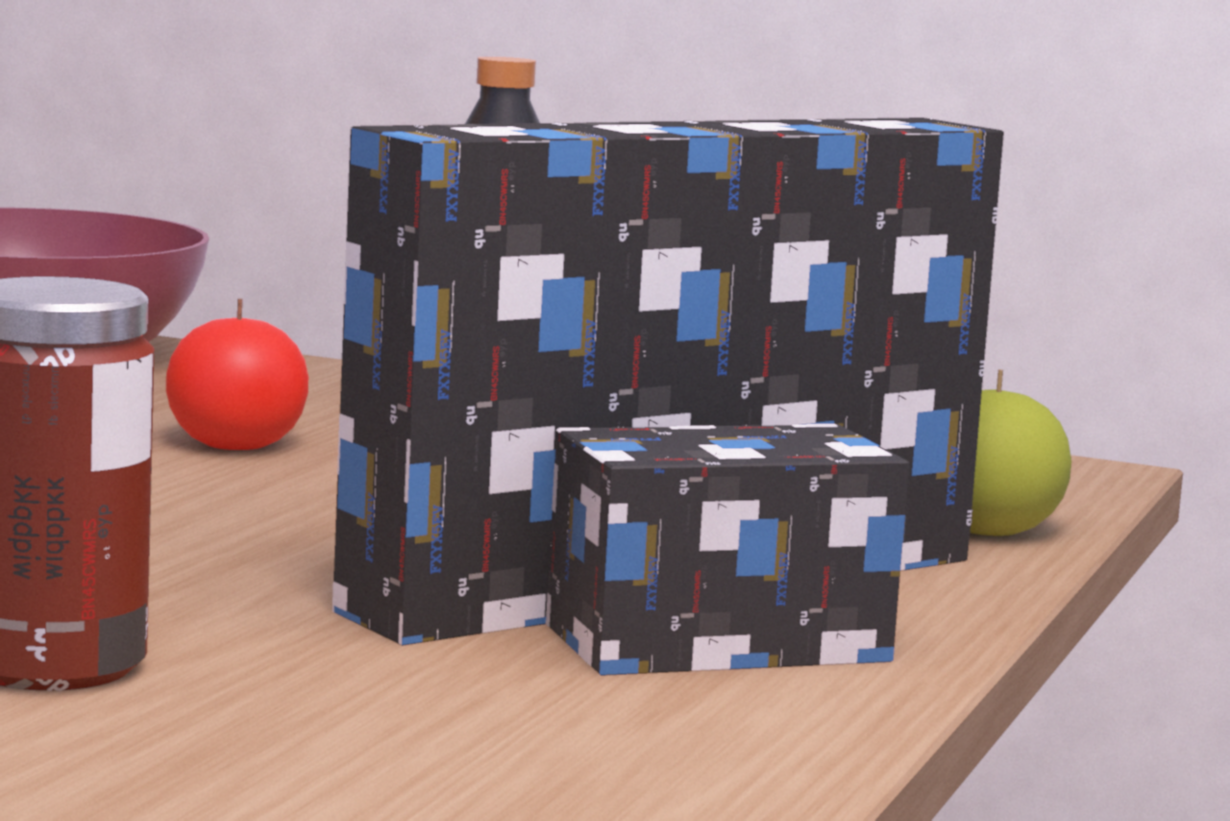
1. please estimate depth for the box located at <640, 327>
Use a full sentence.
The box located at <640, 327> lies at roughly 41.6 in from the camera.
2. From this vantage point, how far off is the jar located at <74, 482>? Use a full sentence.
The range from the camera to the jar located at <74, 482> is 36.4 in.
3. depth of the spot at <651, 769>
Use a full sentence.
From the lens, the spot at <651, 769> is about 35.3 in away.
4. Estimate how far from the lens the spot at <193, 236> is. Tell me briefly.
The depth of the spot at <193, 236> is 60.9 in.
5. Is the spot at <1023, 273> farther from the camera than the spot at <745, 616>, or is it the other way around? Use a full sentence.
Seen from the camera, of the spot at <1023, 273> and the spot at <745, 616> the further one is the spot at <1023, 273>.
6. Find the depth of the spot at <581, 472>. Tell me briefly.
The depth at the spot at <581, 472> is 39.9 in.
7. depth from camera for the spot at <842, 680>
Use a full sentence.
From where the picture was taken, the spot at <842, 680> is about 39.7 in away.
